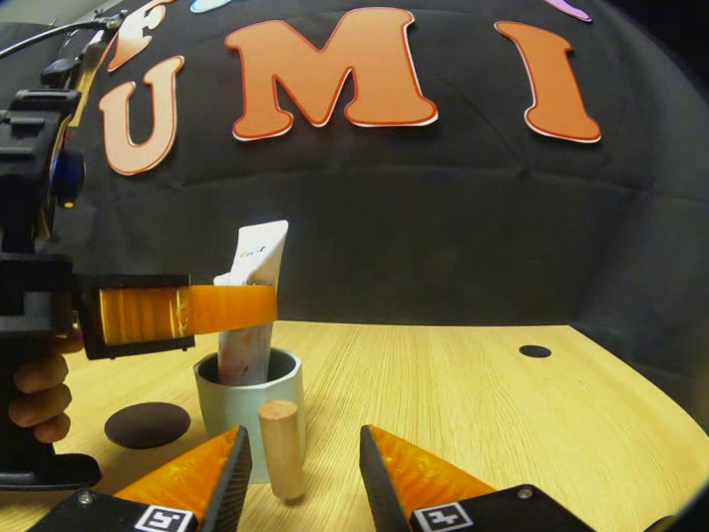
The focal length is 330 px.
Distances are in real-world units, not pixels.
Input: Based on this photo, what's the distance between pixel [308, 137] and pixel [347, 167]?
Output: 10.8 cm
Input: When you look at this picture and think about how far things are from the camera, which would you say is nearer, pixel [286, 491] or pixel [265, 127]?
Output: Pixel [286, 491]
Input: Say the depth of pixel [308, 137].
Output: 60.9 cm
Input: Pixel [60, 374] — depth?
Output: 10.2 cm
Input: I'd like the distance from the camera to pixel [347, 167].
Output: 62.3 cm
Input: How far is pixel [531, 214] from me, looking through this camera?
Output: 61.3 cm
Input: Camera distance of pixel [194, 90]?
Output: 58.6 cm
